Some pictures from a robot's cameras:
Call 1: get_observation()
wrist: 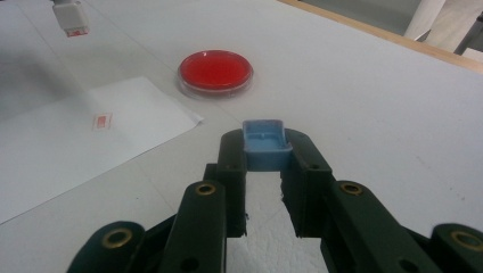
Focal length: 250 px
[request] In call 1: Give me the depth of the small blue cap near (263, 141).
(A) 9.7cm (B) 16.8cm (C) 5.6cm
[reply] A
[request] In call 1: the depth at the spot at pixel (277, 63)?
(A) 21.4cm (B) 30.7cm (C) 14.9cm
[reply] B
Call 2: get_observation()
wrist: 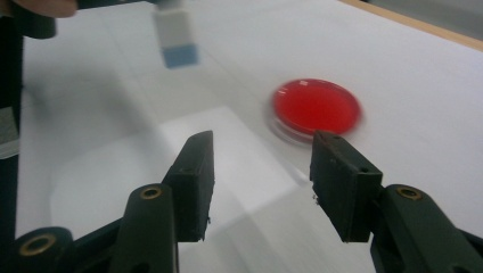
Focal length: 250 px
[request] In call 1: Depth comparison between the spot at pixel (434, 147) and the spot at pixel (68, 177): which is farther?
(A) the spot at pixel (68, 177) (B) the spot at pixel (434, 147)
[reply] B
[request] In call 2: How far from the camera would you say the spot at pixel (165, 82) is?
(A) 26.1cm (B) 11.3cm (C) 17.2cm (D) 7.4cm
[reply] A
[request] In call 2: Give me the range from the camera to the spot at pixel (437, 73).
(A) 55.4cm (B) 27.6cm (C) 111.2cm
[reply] B
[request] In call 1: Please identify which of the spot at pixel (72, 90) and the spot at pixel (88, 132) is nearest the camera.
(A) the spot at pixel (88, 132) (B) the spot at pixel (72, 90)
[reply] A
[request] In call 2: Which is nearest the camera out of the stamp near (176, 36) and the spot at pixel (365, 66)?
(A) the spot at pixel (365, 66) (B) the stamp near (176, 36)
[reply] B
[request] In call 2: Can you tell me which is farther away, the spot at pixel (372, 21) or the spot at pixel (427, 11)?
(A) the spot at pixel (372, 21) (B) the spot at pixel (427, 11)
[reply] B
